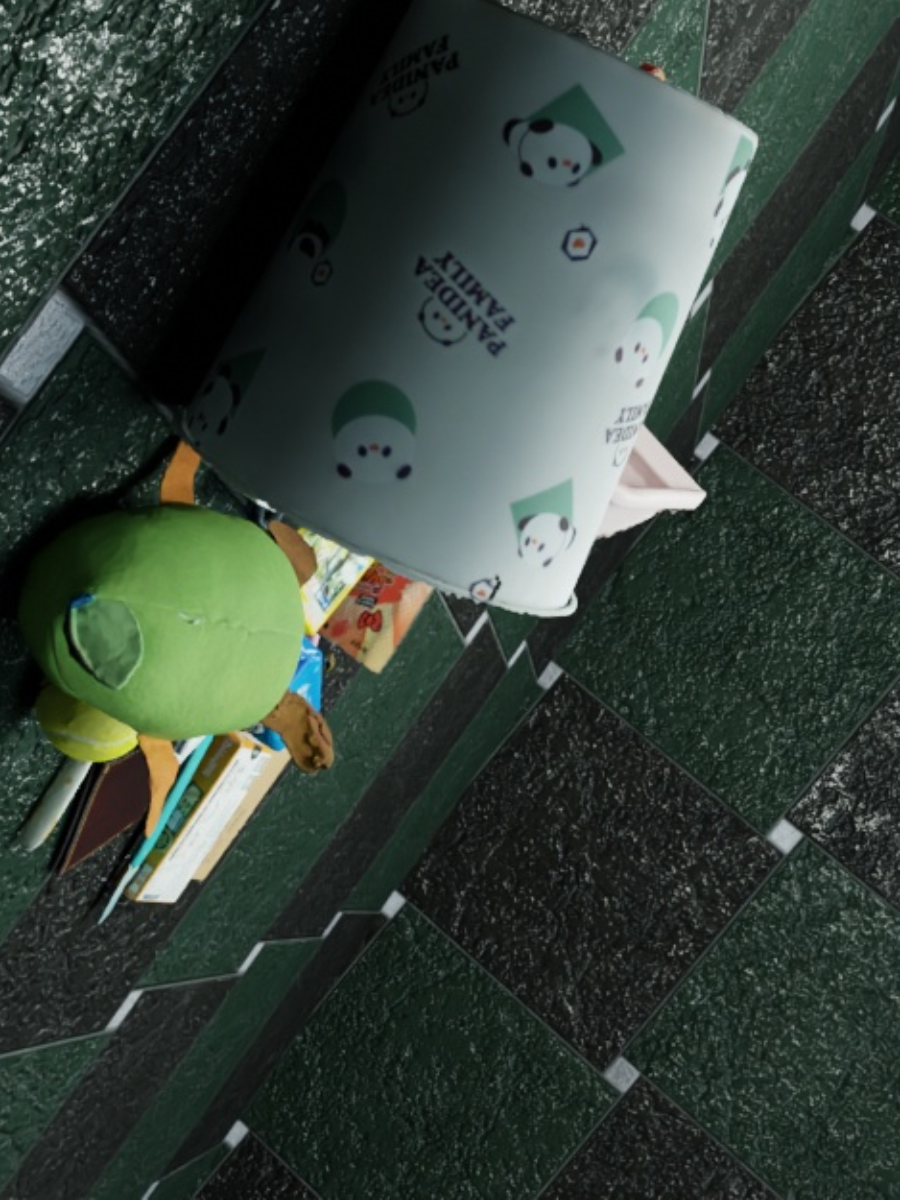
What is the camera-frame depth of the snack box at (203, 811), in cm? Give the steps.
Opposite edges: (253, 738), (152, 905)
Real span across the view ≈ 15.8 cm
Span in the image = √((253 − 152)² + (905 − 738)²) = 195 px
Focal length ≈ 1760 px
Depth = focal length × real span / span in the image = 1760 × 15.8 / 195 = 142.6 cm
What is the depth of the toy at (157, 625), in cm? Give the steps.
Opposite edges: (180, 442), (180, 739)
Real span across the view ≈ 15.8 cm
Span in the image = 739 − 442 = 297 px
Depth = focal length × real span / span in the image = 1760 × 15.8 / 297 = 93.6 cm
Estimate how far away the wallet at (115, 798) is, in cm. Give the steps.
Opposite edges: (147, 737), (65, 875)
Real span across the view ≈ 11.1 cm
Span in the image = √((147 − 65)² + (875 − 737)²) = 161 px
Depth = focal length × real span / span in the image = 1760 × 11.1 / 161 = 121.3 cm
